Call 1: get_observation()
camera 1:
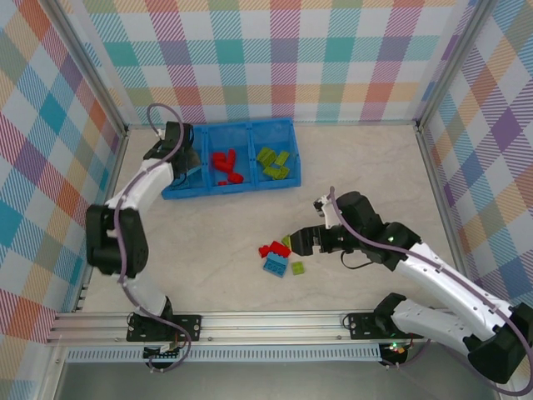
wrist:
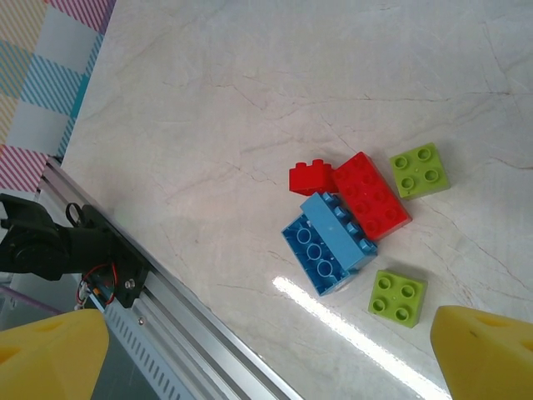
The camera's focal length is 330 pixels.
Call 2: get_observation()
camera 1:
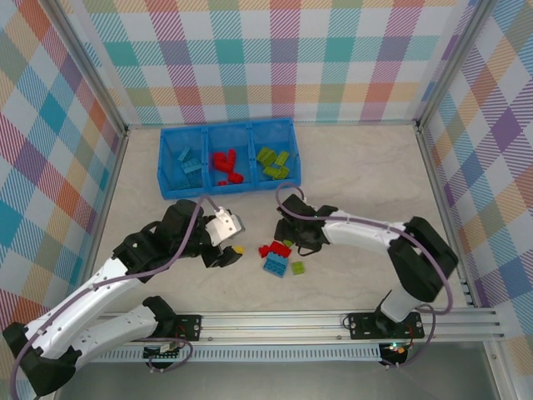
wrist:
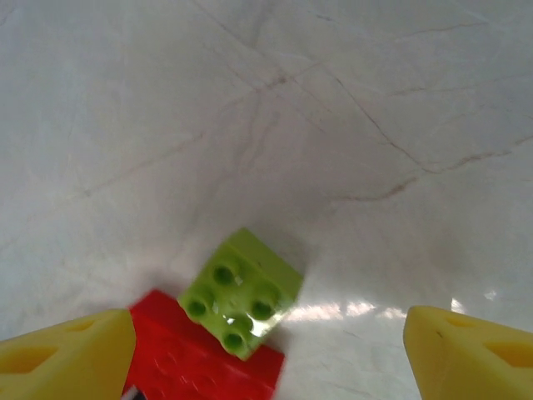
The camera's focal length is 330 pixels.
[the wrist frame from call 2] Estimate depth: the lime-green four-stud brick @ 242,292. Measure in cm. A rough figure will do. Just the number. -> 11
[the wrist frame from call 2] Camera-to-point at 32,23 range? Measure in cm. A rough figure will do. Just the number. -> 13
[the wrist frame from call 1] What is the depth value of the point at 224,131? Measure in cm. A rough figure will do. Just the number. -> 38
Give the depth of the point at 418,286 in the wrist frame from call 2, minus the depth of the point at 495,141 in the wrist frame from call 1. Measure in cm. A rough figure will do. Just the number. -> -11
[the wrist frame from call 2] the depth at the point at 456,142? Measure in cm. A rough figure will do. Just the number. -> 10
